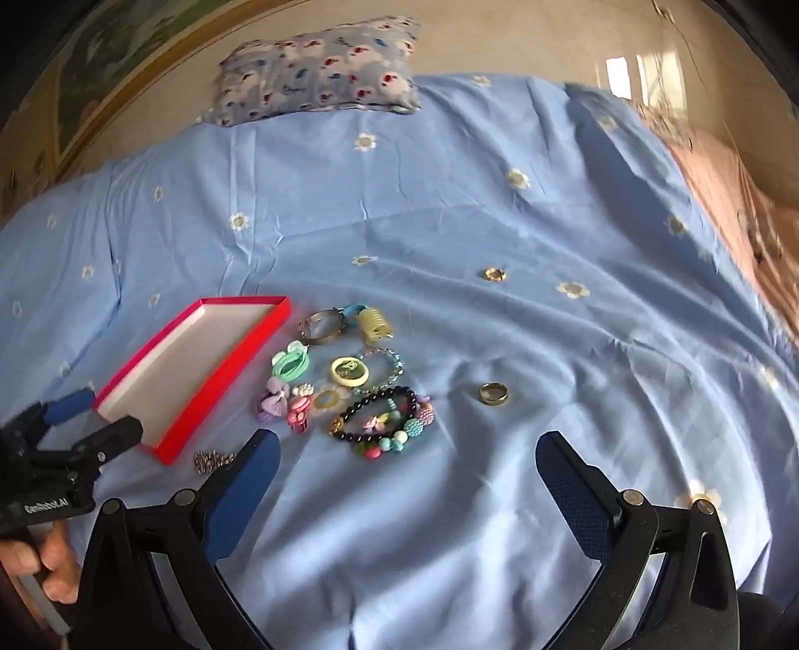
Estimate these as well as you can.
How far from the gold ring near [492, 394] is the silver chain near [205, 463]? About 25.4 centimeters apart.
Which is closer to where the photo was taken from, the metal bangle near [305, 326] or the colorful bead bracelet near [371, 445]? The closer one is the colorful bead bracelet.
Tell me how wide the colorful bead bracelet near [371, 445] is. 6.0 centimeters wide.
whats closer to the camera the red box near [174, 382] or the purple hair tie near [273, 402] the purple hair tie
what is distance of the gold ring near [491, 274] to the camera 40.8 centimeters from the camera.
